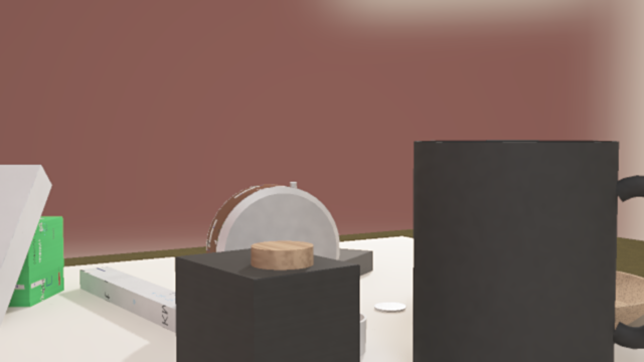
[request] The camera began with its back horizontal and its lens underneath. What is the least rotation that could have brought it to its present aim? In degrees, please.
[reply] 86
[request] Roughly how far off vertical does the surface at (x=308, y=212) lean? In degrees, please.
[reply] 0
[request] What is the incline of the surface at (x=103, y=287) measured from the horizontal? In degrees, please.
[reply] 90
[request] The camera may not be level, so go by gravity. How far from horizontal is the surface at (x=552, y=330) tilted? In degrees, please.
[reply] 90
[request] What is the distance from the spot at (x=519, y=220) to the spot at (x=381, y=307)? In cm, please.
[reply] 20.9
